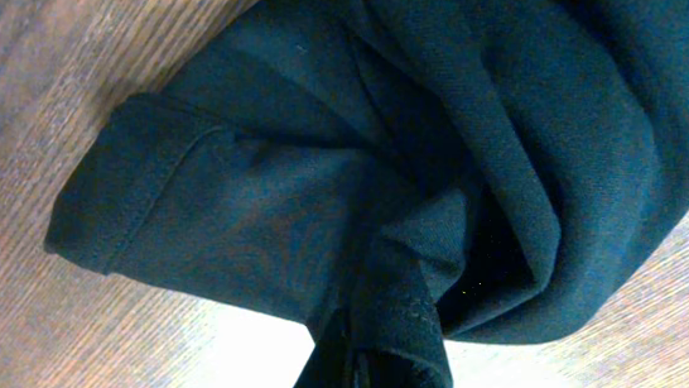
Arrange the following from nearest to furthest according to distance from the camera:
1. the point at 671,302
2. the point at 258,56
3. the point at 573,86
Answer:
the point at 573,86 → the point at 258,56 → the point at 671,302

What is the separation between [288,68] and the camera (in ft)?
0.360

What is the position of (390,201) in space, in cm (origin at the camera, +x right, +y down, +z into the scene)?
(1.3, 0.2, 11.3)

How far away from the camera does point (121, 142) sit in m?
0.104

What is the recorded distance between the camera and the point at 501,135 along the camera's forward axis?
8.9 cm

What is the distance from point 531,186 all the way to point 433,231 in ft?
0.088

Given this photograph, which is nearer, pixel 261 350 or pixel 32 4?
pixel 32 4

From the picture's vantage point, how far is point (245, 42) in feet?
0.356

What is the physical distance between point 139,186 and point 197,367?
102 millimetres

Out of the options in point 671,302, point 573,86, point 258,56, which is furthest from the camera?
point 671,302

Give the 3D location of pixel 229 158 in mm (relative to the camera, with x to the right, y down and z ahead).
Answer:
(-30, -9, 107)

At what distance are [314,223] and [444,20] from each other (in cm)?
6.1

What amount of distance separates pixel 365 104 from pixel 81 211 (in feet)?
0.252

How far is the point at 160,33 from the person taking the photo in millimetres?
114

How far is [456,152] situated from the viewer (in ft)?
0.350

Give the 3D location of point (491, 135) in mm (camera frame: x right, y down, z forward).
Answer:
(33, -13, 89)

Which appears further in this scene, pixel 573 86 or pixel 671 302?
pixel 671 302

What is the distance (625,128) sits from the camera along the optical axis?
89mm

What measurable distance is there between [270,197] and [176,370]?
109mm

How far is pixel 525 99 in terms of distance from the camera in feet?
0.291

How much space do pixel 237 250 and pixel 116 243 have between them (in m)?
0.029

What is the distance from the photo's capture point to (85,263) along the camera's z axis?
104 mm
